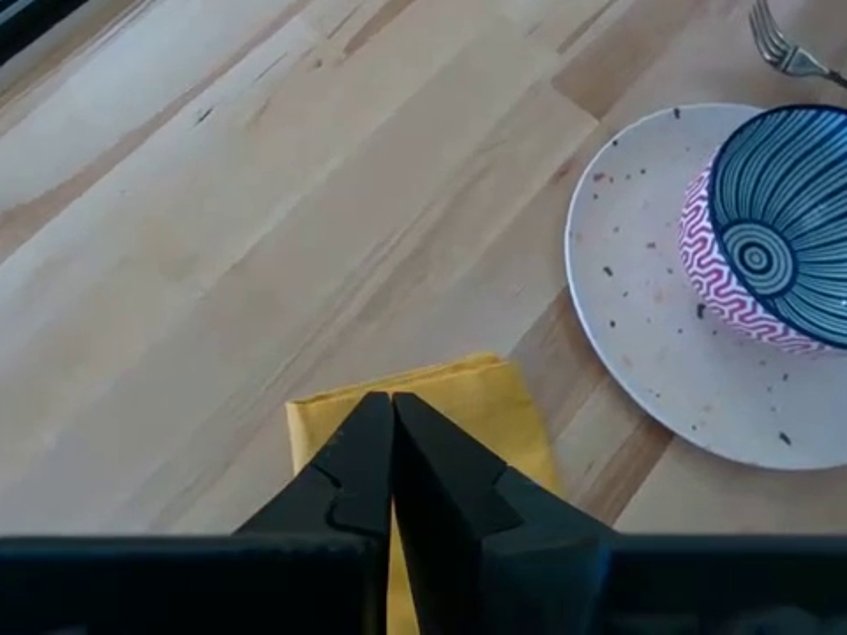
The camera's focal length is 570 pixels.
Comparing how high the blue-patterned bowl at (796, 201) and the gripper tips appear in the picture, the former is higher.
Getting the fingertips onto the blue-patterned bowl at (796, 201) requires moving 228 millimeters right, 14 millimeters up and 209 millimeters forward.
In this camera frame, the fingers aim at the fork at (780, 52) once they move up.
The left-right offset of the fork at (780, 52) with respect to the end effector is 259 millimeters right.
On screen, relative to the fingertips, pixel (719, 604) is lower.
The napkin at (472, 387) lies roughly 166 millimeters from the fingertips.
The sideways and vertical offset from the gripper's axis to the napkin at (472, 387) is 47 millimeters right and 64 millimeters down.
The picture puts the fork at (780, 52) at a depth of 353 millimeters.
